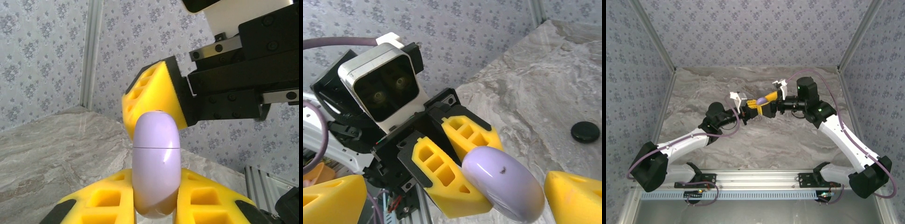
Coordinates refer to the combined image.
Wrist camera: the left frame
measured depth of the lilac case at x=156, y=163:
6.9cm
the point at x=186, y=52 camera range:
66.1cm
the point at x=251, y=20 depth from viewpoint:
10.2cm
real distance the lilac case at x=156, y=163 to the point at x=253, y=137:
68.9cm
distance camera to the point at x=44, y=23:
56.5cm
deeper of the point at x=10, y=121 and the point at x=80, y=46:
The point at x=80, y=46
camera depth of the point at x=245, y=162:
68.0cm
